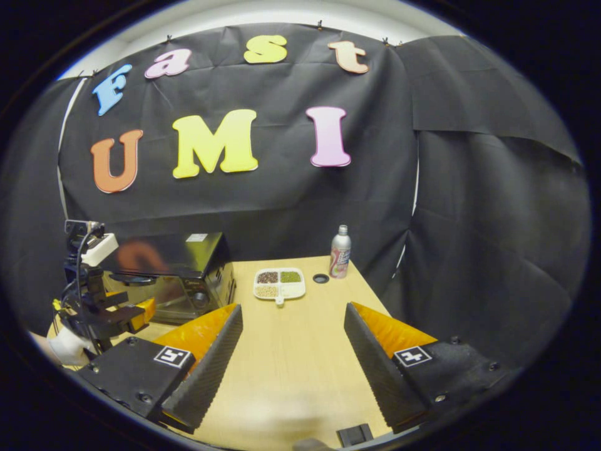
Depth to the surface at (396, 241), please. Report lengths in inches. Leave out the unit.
33.9

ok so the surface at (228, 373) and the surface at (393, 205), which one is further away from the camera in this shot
surface at (393, 205)

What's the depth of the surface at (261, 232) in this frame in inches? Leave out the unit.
28.8

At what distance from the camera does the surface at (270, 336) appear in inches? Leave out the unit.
15.3

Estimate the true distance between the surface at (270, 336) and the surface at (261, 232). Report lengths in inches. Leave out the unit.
17.3

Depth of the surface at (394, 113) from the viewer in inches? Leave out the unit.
25.6

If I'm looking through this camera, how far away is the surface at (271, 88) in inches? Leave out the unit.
22.4

